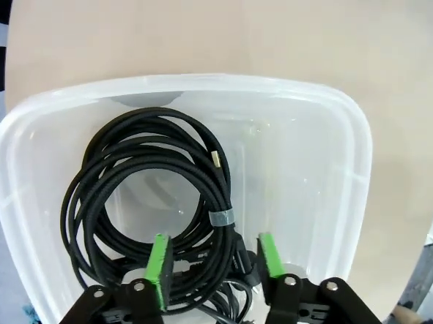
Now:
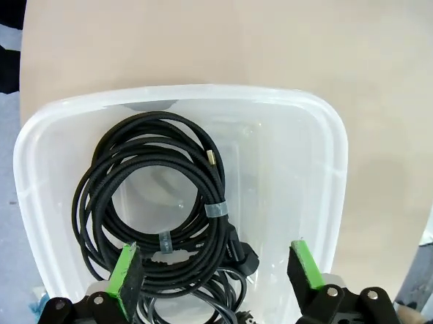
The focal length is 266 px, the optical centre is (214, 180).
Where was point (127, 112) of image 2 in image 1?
[121, 108]
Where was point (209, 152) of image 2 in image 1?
[213, 153]
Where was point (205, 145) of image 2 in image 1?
[209, 145]
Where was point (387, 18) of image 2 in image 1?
[395, 15]
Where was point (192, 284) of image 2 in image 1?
[197, 299]
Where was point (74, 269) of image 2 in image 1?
[64, 283]
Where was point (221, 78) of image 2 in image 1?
[225, 72]
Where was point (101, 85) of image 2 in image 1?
[93, 79]
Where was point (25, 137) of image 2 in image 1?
[3, 136]
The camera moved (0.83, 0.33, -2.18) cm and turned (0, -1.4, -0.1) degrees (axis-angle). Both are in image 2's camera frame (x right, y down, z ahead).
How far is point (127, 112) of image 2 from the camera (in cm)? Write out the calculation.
Same point in image 1: (121, 108)
Lens distortion: too large to triangulate
Depth ≈ 22.2 cm
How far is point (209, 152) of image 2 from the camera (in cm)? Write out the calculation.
Same point in image 1: (213, 153)
Lens distortion: small
With the camera's turn undone = (213, 153) rotated by (0, 1.4, 0.1) degrees = (220, 153)
Disparity in x = 220 − 209 = 11 px
Pixels from centre = 220 − 214 = 6 px
Depth = (focal length × move right − pixels from centre × move ahead) ÷ disparity = (266 × 0.83 − 6 × (-2.18)) ÷ 11 = (220.78 − (-13.08)) ÷ 11 = 233.86 ÷ 11 = 21.3 cm
